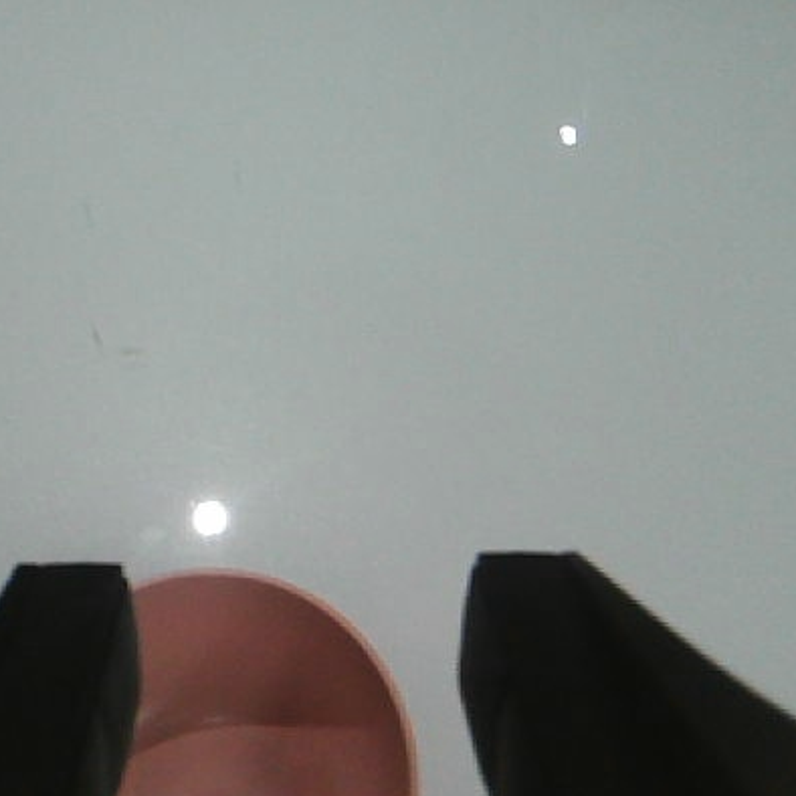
**Question:** What's the spacing between the jaw tips and the pink bowl at (265, 736)?
**Answer:** 10.4 inches.

